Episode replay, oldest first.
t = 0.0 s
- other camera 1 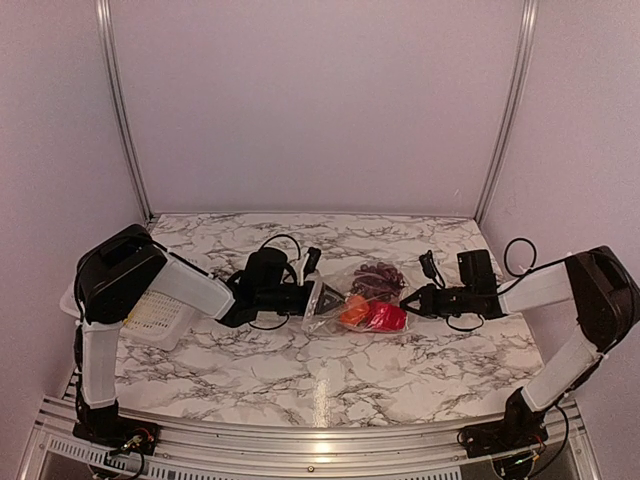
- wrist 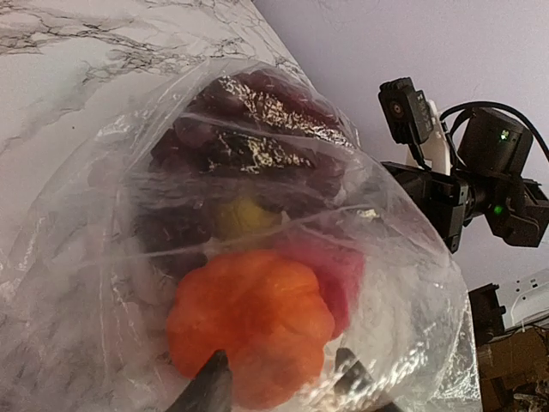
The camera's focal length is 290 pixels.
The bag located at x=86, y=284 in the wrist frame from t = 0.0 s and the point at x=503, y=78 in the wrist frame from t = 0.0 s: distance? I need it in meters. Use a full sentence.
The bag located at x=86, y=284 in the wrist frame from t = 0.0 s and the point at x=503, y=78 in the wrist frame from t = 0.0 s sit about 0.670 metres from each other.
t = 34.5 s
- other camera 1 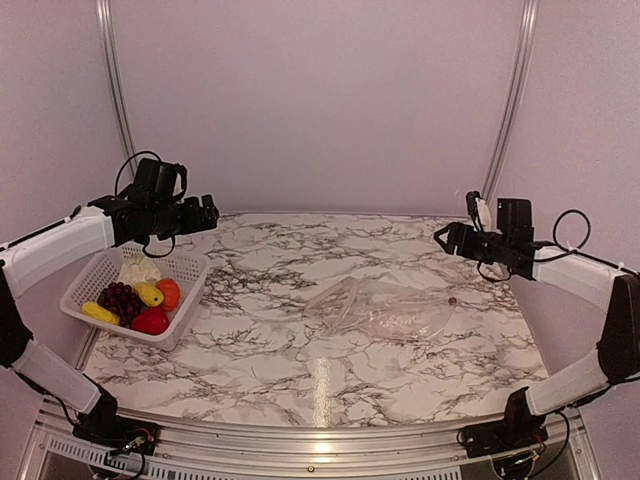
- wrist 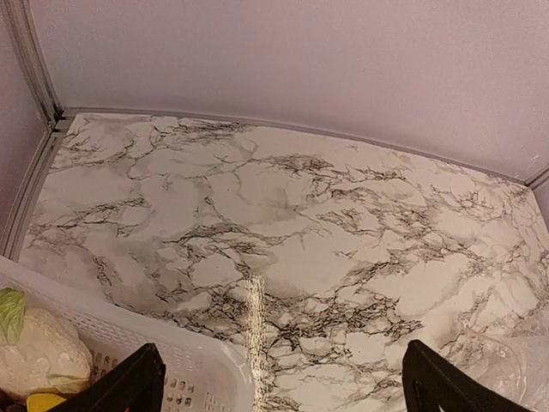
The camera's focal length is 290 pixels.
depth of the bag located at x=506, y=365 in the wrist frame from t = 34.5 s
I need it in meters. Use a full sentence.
As far as I can tell, the bag located at x=506, y=365 in the wrist frame from t = 34.5 s is 0.345 metres from the camera.
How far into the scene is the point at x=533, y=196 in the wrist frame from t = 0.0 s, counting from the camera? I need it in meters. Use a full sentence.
Along the camera's viewing axis, the point at x=533, y=196 in the wrist frame from t = 0.0 s is 0.234 metres out.
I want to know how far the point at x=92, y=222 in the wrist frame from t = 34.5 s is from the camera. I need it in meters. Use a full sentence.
The estimated depth of the point at x=92, y=222 in the wrist frame from t = 34.5 s from the camera is 0.314 metres.
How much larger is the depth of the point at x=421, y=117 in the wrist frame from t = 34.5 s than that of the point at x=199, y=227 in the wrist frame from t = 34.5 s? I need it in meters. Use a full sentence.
With the point at x=199, y=227 in the wrist frame from t = 34.5 s set to zero depth, the point at x=421, y=117 in the wrist frame from t = 34.5 s sits at 0.122 metres.
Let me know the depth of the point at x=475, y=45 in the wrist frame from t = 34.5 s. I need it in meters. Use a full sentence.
The point at x=475, y=45 in the wrist frame from t = 34.5 s sits 0.330 metres from the camera.
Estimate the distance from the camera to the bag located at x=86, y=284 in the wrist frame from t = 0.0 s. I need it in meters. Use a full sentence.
The estimated depth of the bag located at x=86, y=284 in the wrist frame from t = 0.0 s from the camera is 0.117 metres.
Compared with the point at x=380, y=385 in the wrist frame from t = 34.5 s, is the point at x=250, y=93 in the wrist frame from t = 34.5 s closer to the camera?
nope
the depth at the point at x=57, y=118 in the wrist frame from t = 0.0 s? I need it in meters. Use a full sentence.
The distance between the camera and the point at x=57, y=118 in the wrist frame from t = 0.0 s comes out to 0.132 metres.
